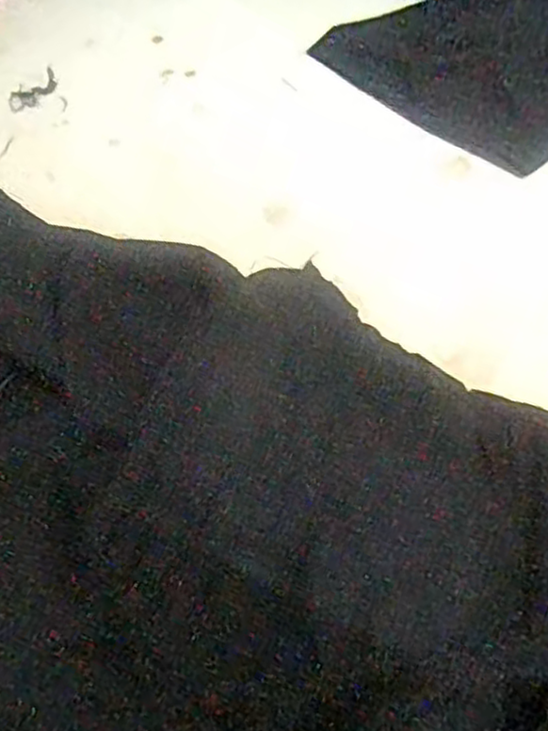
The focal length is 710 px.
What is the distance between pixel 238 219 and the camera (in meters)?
0.49

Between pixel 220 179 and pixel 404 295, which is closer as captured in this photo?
pixel 404 295

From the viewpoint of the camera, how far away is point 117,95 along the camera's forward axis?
0.56m

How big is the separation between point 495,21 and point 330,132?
160 millimetres

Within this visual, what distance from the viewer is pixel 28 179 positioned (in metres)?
0.51

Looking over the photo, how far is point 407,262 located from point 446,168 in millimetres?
90

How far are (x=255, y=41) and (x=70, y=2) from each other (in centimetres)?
17.4

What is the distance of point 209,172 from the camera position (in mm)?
517

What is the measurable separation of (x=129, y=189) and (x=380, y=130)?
194 mm

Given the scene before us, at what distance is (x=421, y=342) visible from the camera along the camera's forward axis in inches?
16.89

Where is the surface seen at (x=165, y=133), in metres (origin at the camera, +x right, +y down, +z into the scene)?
(-0.083, -0.176, 0.540)

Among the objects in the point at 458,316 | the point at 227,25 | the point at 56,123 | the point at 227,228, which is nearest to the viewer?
the point at 458,316

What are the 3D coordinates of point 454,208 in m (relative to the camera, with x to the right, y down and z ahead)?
(0.123, -0.108, 0.496)

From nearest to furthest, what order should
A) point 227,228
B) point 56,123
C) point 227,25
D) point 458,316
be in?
point 458,316 < point 227,228 < point 56,123 < point 227,25

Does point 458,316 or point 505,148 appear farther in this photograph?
point 505,148

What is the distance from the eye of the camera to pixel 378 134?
54.0 cm

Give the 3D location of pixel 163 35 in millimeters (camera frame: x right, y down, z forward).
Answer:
(-95, -281, 609)

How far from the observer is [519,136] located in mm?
520

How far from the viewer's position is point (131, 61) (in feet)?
1.92

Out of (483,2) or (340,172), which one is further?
(483,2)

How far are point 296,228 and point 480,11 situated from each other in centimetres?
25.1

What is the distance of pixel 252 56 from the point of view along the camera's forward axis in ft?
1.96

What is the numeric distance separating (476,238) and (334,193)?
0.10 m
